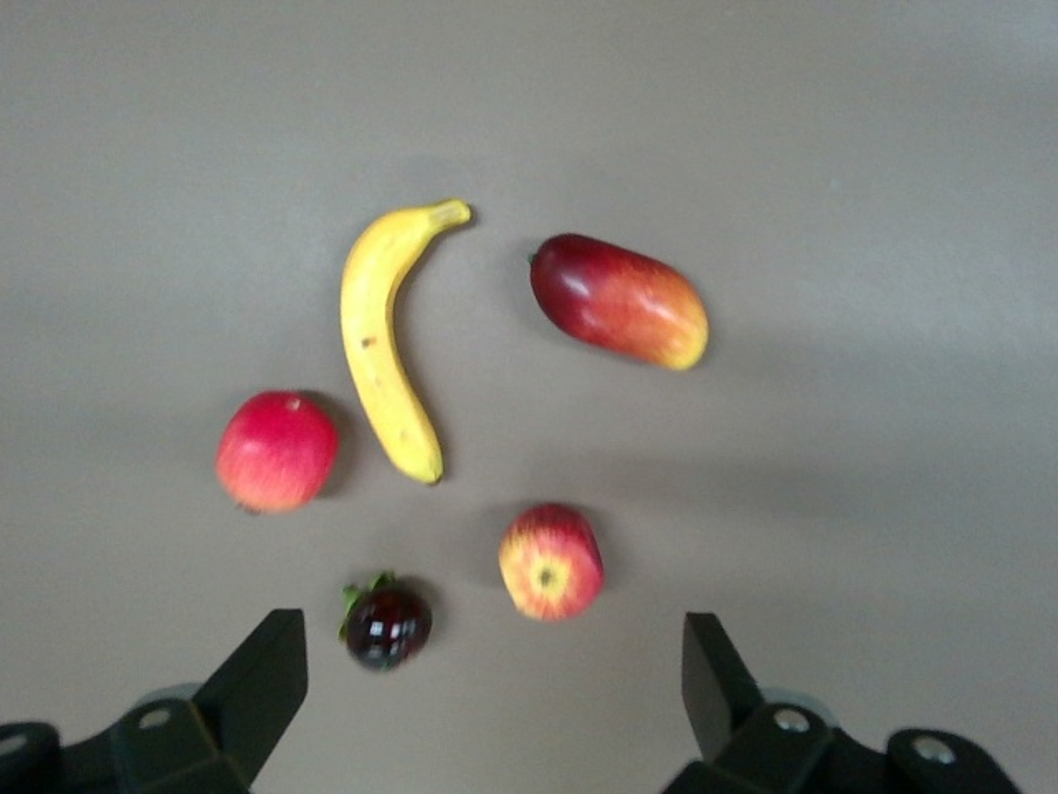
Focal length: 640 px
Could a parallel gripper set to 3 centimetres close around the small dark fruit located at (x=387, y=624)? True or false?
false
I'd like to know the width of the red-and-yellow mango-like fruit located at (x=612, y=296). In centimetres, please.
6.0 centimetres
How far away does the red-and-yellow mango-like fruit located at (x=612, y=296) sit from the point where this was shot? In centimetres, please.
38.4 centimetres
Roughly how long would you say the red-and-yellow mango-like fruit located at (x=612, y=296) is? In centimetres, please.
11.7 centimetres
